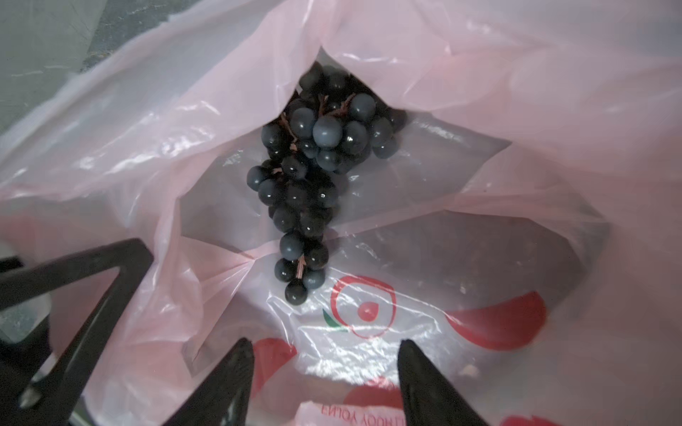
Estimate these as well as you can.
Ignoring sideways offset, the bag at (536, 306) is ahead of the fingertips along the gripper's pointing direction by 5.1 cm.
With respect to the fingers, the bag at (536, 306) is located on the right.
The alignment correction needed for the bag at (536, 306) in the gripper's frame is 14.0 cm to the right and 3.4 cm down.
